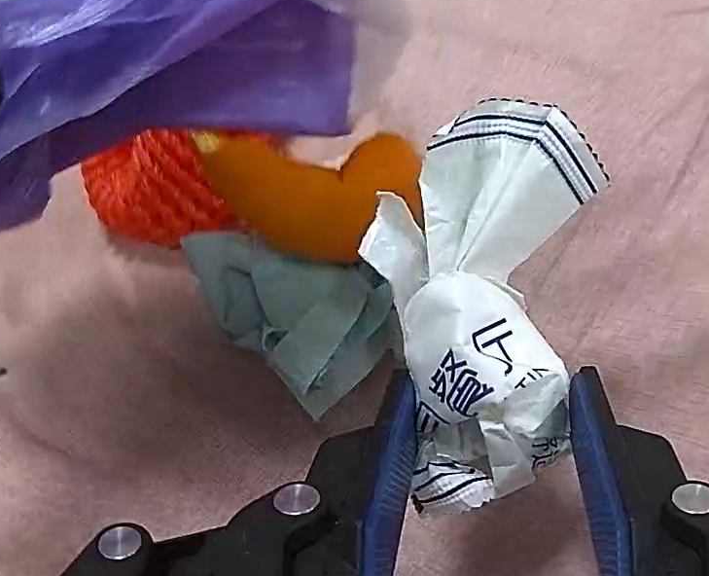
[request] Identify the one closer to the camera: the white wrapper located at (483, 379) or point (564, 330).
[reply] The white wrapper located at (483, 379)
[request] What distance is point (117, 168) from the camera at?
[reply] Roughly 21.9 cm
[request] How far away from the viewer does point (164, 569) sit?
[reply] Roughly 7.6 cm
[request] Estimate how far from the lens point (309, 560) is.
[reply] Roughly 7.4 cm
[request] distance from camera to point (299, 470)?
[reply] Roughly 17.4 cm
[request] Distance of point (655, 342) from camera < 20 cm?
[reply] Yes
